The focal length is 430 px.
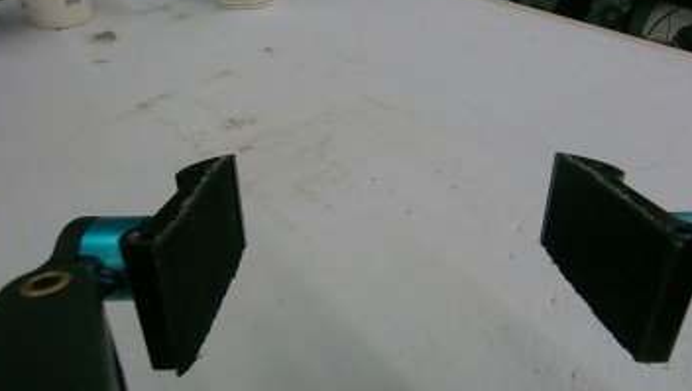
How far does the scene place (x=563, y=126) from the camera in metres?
0.277

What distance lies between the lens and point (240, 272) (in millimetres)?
196

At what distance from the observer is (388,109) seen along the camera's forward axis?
29.7cm

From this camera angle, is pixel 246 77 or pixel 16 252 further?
pixel 246 77

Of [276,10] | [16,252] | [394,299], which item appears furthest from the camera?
[276,10]

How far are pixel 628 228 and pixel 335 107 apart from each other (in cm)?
23.9

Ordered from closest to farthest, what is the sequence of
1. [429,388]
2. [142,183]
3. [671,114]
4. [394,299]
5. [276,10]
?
[429,388]
[394,299]
[142,183]
[671,114]
[276,10]

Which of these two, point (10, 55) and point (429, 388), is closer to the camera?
point (429, 388)

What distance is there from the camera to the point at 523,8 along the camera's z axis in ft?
1.448

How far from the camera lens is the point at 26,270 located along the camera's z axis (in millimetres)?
199

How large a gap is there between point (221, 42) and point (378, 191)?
0.240 meters

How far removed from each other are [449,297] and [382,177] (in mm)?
84

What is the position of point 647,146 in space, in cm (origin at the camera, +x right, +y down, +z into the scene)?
(18.9, -3.1, 26.0)

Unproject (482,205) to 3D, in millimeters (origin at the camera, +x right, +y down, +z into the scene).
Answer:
(72, 5, 224)

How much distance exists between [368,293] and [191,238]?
0.375 ft

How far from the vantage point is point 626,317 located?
7.9 cm

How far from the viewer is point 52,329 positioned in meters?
0.058

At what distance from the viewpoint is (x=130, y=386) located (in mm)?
158

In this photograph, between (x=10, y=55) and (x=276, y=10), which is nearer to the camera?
(x=10, y=55)

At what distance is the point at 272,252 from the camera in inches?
8.02

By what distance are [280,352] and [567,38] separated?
375 millimetres

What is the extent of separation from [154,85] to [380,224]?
22.0cm

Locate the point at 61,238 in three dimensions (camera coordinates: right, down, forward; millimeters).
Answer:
(-55, 8, 84)
